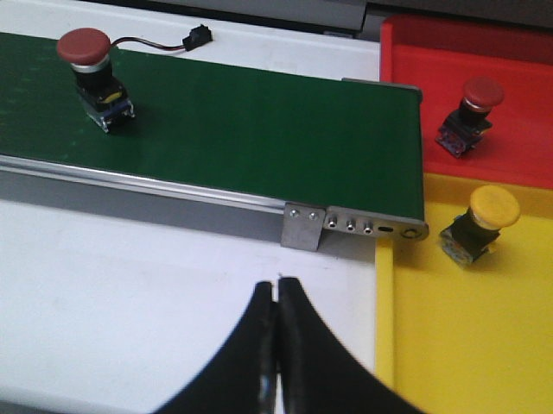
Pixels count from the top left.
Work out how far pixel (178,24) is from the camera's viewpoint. 57.2 centimeters
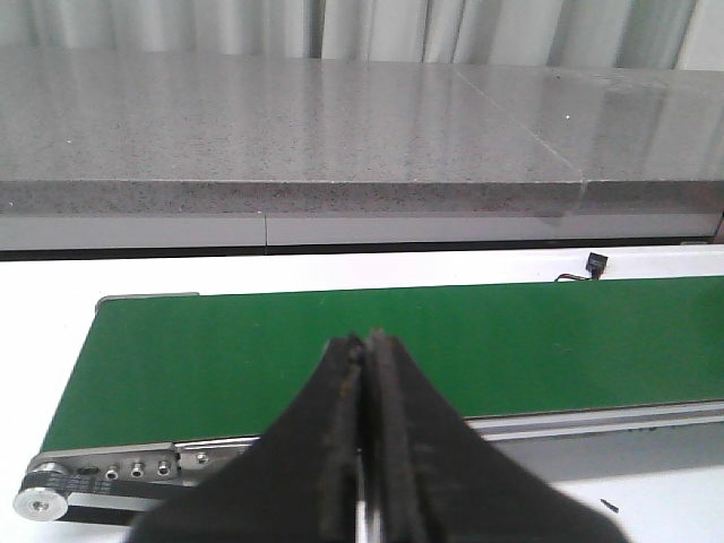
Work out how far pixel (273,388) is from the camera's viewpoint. 37.7 centimeters
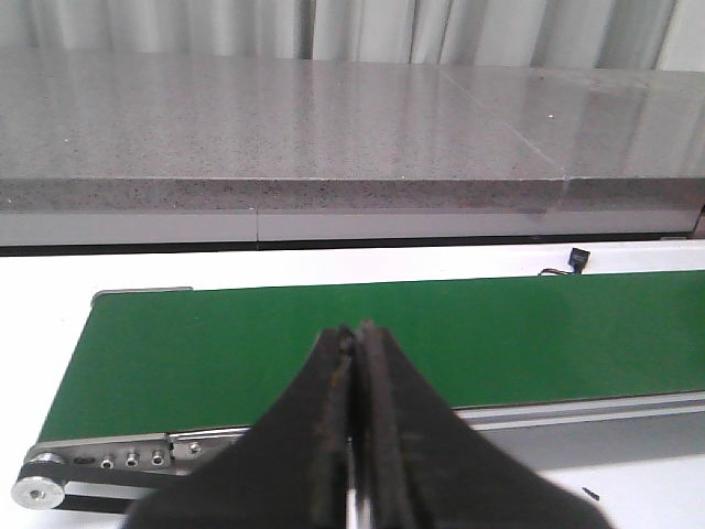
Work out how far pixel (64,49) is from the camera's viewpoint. 109.7 centimeters
